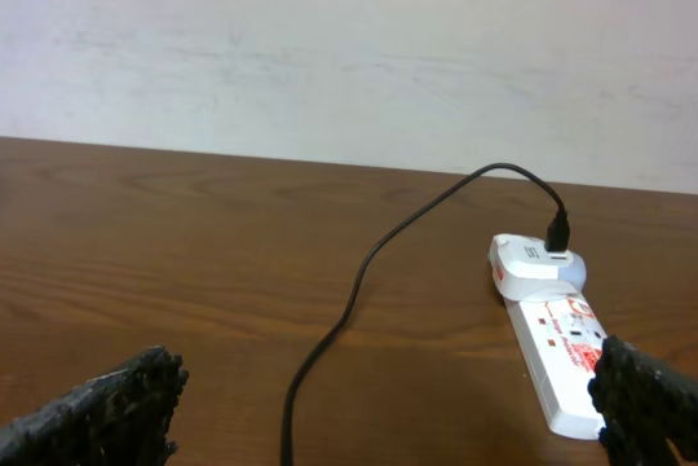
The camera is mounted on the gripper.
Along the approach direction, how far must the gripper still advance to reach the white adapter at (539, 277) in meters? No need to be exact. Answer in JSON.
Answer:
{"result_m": 0.21}
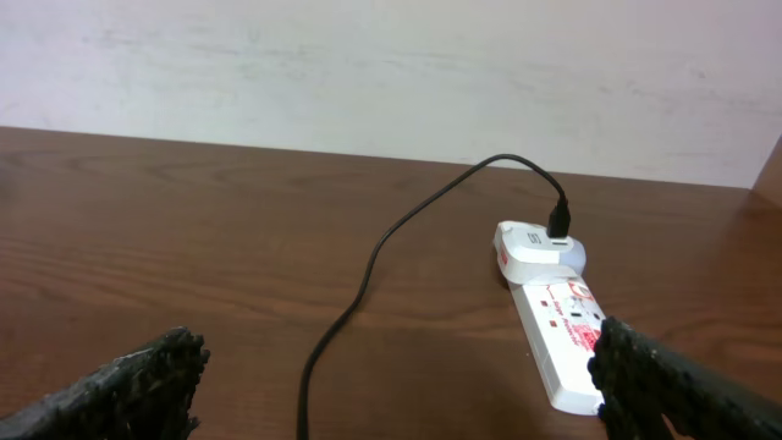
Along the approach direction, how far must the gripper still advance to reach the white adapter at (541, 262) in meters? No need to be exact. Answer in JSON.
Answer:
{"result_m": 0.21}
